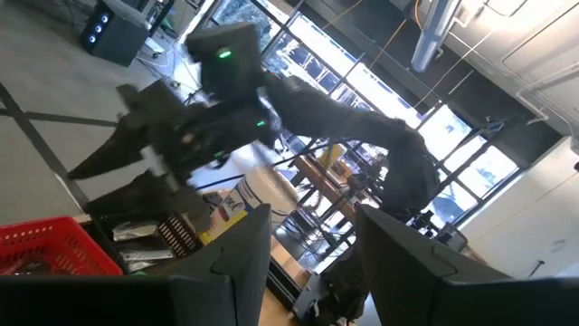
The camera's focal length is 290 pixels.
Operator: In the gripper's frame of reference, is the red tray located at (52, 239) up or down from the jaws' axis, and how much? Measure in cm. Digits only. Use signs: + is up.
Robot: -15.2
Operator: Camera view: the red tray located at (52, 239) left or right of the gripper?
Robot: left
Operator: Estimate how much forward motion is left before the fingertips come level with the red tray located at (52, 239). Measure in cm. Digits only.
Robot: 20.7
